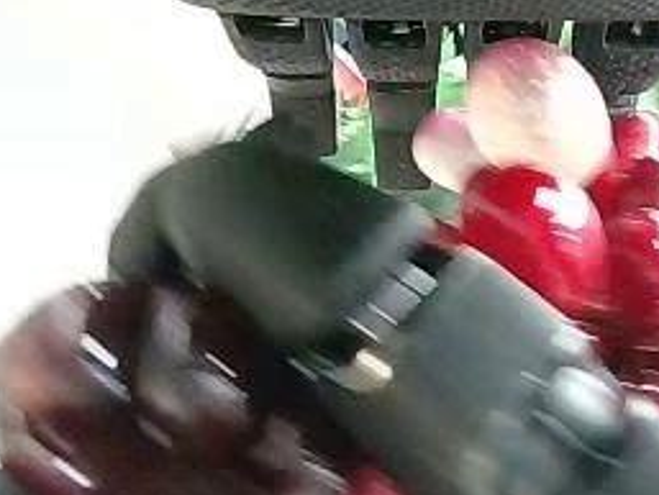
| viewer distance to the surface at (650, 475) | 8 cm |
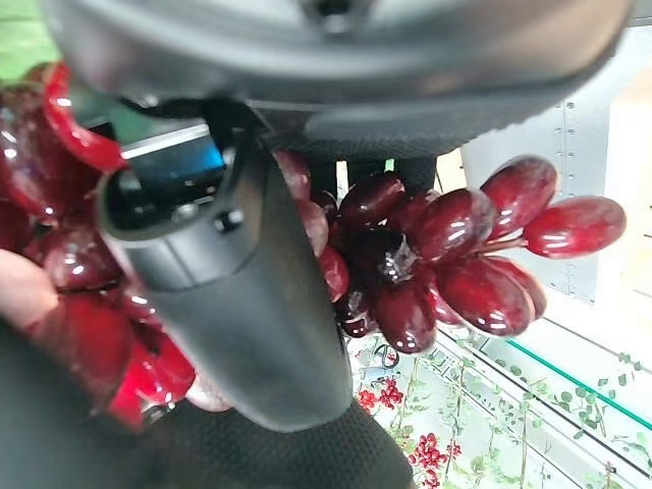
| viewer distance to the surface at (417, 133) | 6 cm |
